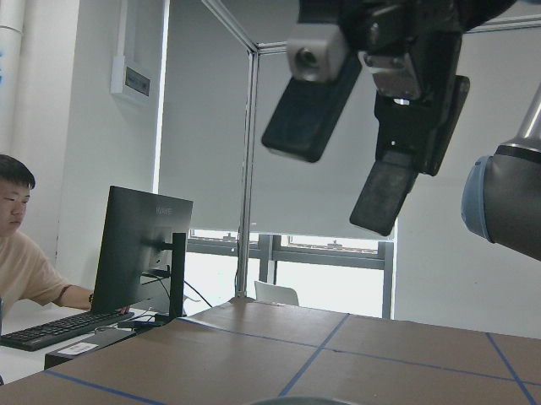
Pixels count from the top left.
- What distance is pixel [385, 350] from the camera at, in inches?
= 35.9
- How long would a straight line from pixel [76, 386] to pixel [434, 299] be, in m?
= 2.059
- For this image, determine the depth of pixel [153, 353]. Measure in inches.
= 31.1
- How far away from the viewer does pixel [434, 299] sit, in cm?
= 224.7
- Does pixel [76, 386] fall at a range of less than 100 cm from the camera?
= yes
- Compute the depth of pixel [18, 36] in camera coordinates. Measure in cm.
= 218.3
